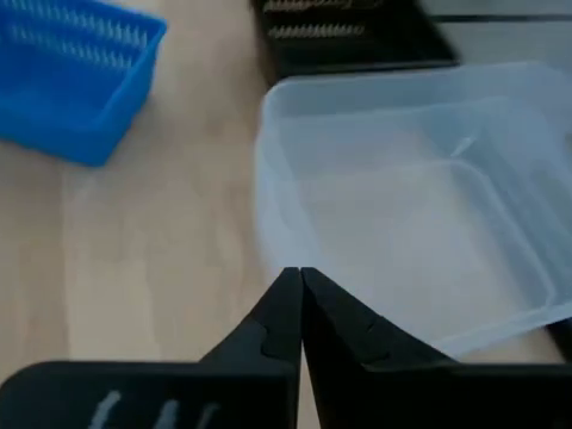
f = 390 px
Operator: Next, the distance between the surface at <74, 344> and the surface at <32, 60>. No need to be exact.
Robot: Around 235 mm.
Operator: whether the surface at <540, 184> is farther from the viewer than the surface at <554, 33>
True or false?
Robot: False
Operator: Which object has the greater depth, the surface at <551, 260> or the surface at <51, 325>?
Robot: The more distant is the surface at <551, 260>.
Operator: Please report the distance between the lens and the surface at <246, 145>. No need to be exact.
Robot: The depth is 297 mm.
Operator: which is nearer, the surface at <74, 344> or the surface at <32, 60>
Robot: The surface at <74, 344>.
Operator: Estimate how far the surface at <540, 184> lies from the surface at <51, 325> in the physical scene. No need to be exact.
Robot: That's roughly 307 mm.
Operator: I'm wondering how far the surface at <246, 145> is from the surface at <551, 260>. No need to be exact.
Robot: Roughly 220 mm.
